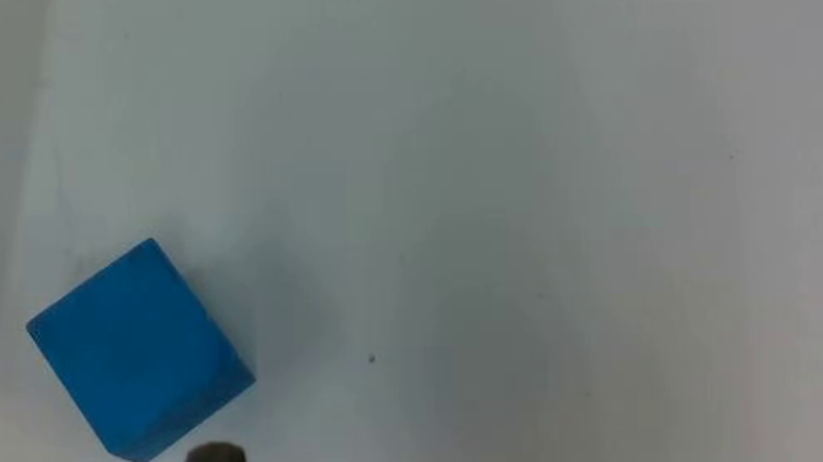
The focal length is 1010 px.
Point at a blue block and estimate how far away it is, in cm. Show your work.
Pixel: (148, 366)
Opposite edges: (87, 280), (191, 427)
Size in the image = sqrt((191 - 87)^2 + (427 - 280)^2) = 180 px
True size ≈ 6.0 cm
Distance from the camera = focal length * true size / size in the image = 1010 * 6.0 / 180 = 33.7 cm
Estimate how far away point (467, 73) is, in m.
0.383
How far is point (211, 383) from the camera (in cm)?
30.8
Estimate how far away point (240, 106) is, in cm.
38.5
